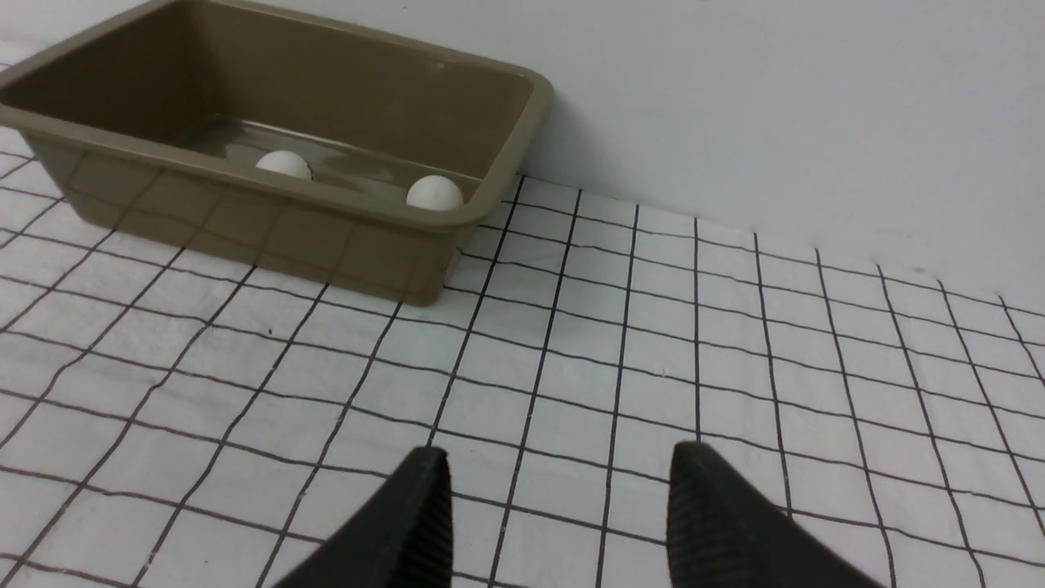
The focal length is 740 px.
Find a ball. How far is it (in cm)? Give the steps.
Location: (433, 194)
Edge pixels: (407, 193), (461, 193)
Apparent size = 461 - 407 = 54 px
Physical size ≈ 3.7 cm
Depth = focal length · physical size / apparent size = 740 · 3.7 / 54 = 50.7 cm
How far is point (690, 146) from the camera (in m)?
0.566
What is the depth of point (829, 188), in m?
0.559
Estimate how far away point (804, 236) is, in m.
0.589
